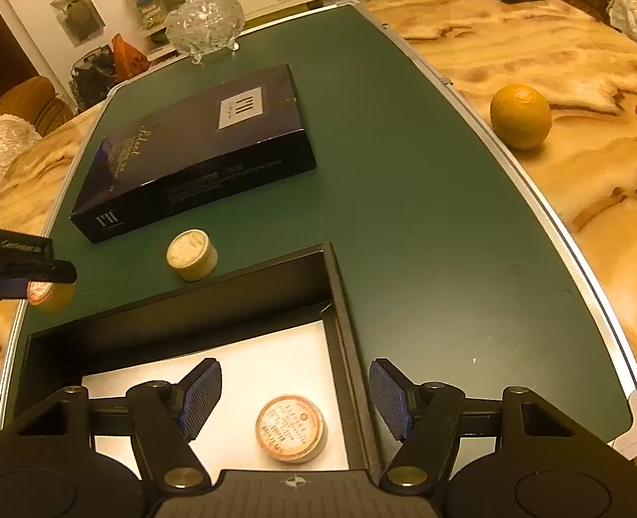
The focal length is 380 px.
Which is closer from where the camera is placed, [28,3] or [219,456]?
[219,456]

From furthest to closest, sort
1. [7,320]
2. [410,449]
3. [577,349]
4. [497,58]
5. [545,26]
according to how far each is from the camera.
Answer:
[545,26] > [497,58] > [7,320] > [577,349] > [410,449]

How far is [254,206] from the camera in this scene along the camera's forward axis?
36.1 centimetres

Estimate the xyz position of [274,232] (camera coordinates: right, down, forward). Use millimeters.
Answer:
(-39, -23, 334)

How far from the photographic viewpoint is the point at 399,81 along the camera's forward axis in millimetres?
438

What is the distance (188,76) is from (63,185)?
301mm

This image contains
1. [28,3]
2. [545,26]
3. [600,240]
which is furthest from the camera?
[28,3]

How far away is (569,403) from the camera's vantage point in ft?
0.63

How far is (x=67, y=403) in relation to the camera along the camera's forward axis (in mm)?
71

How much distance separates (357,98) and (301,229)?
0.682 feet

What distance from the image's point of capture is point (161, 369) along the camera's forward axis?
0.903ft

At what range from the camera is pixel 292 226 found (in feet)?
1.09

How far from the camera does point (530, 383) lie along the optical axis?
0.21 meters

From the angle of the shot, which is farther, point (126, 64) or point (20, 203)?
point (126, 64)

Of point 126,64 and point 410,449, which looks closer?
point 410,449

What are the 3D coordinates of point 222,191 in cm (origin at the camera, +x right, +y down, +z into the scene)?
(-9.5, -6.8, 37.3)

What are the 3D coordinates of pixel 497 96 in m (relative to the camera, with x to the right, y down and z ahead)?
(0.176, -0.159, 0.322)

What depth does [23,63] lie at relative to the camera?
166.9cm

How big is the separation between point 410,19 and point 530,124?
43.7 centimetres

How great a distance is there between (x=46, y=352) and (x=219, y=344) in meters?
0.16

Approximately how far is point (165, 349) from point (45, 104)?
1628 millimetres

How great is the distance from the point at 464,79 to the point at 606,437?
1.434 feet

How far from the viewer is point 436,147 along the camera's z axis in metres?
0.35
